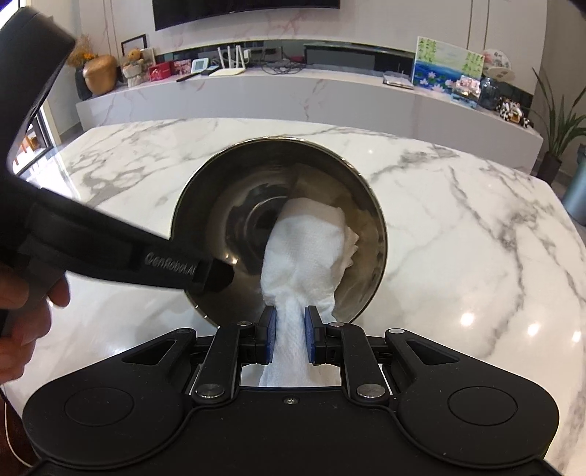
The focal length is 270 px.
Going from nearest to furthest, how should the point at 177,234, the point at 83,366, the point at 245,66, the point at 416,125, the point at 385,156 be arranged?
the point at 177,234, the point at 83,366, the point at 385,156, the point at 416,125, the point at 245,66

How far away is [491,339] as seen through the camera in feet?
0.586

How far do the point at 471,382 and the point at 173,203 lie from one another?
12.99 inches

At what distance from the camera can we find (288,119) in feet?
4.522

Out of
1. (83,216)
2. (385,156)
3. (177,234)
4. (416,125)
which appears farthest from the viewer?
(416,125)

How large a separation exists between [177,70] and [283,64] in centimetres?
80.6

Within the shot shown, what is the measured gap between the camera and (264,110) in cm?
137.6

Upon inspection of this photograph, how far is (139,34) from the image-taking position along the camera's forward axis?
4.427 ft

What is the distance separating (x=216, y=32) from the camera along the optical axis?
1298 mm

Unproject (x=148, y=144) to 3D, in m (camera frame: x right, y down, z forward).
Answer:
(-0.269, -0.192, 0.443)

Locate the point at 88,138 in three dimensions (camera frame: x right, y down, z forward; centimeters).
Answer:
(-53.0, -28.1, 53.2)

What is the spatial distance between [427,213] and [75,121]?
293.3 centimetres

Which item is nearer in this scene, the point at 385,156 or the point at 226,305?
the point at 226,305

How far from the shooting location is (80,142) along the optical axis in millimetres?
525

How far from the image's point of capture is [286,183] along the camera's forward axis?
0.156 m

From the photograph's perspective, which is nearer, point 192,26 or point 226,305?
point 226,305

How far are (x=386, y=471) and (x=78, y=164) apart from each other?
2.104 ft

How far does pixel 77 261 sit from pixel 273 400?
0.065 metres

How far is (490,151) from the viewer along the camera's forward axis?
1092 mm

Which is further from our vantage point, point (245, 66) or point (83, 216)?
point (245, 66)

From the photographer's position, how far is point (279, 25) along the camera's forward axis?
3.932 ft

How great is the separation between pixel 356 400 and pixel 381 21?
1.638m

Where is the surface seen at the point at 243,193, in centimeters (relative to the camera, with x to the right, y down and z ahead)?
(-2.8, -3.1, 15.6)
